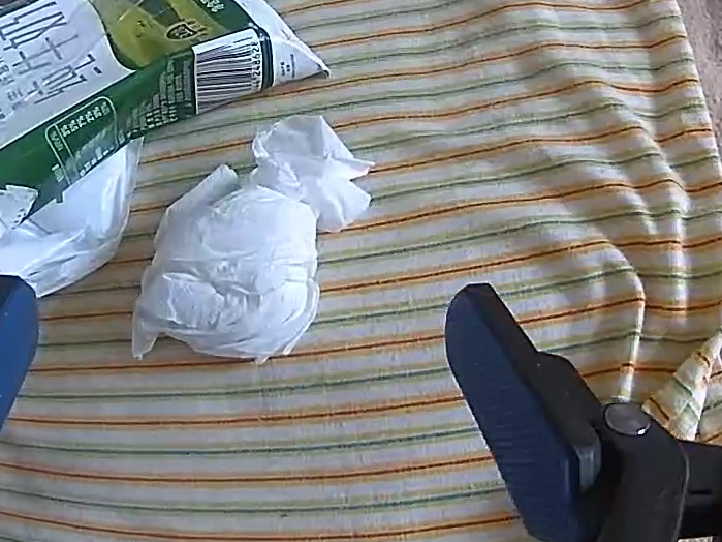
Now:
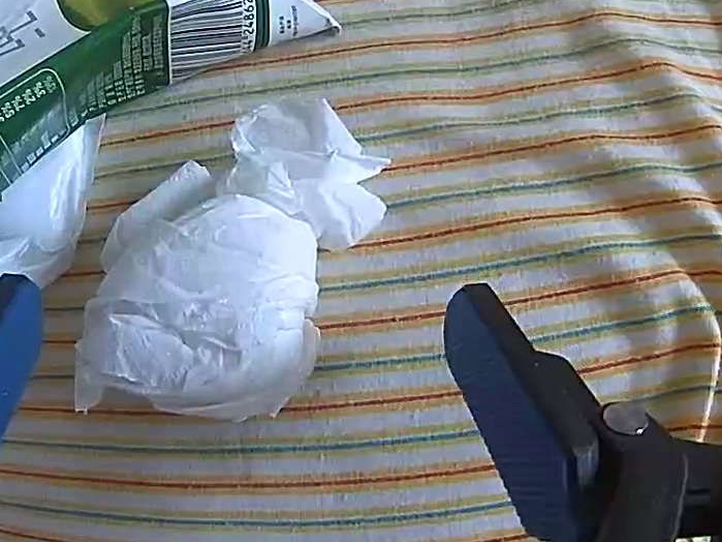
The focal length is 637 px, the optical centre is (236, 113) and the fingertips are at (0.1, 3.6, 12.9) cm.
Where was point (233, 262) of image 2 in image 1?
[254, 231]
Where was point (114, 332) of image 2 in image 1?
[166, 286]
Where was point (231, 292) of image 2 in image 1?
[252, 251]
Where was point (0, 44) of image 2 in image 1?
[67, 78]
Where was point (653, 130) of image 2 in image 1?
[584, 134]
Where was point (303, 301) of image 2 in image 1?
[306, 260]
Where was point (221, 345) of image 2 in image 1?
[245, 292]
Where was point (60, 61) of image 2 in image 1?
[113, 91]
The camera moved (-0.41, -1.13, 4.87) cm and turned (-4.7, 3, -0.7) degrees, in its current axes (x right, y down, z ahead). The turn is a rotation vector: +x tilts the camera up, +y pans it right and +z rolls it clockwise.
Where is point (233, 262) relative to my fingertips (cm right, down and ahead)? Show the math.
In image 1: (254, 231)
Lens distortion: small
With the camera's turn undone = (254, 231) rotated by (4.7, -3, 0.7) degrees = (219, 178)
Disparity in y = 178 - 262 = -84 px
Pixels from centre = 178 - 113 = 65 px
Depth = (focal length * move down - pixels from centre * move ahead) / disparity = (637 * (-1.13) - 65 * 4.87) / (-84) = (-719.81 - 316.55) / (-84) = -1036.36 / (-84) = 12.3 cm
Right of the camera = (x - centre x) * depth / focal length = (233 - 236) * 12.3 / 637 = -0.1 cm
Down from the camera = (y - centre y) * depth / focal length = (262 - 113) * 12.3 / 637 = 2.9 cm
From the fingertips = (right, down, depth) - fingertips = (-0.1, 2.9, 12.3) - (0.1, 3.6, 12.9) = (-0.2, -0.7, -0.6) cm
Would the fingertips close on that exact spot? yes
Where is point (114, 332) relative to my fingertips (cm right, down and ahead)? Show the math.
In image 1: (166, 286)
Lens distortion: small
With the camera's turn undone = (166, 286) rotated by (4.7, -3, 0.7) degrees = (132, 231)
Disparity in y = 231 - 332 = -101 px
Pixels from centre = 231 - 113 = 118 px
Depth = (focal length * move down - pixels from centre * move ahead) / disparity = (637 * (-1.13) - 118 * 4.87) / (-101) = (-719.81 - 574.66) / (-101) = -1294.47 / (-101) = 12.8 cm
Right of the camera: about -2.6 cm
Down from the camera: about 4.7 cm
From the fingertips = (right, down, depth) - fingertips = (-2.6, 4.7, 12.8) - (0.1, 3.6, 12.9) = (-2.7, 1.1, -0.1) cm
Would the fingertips close on that exact spot? maybe
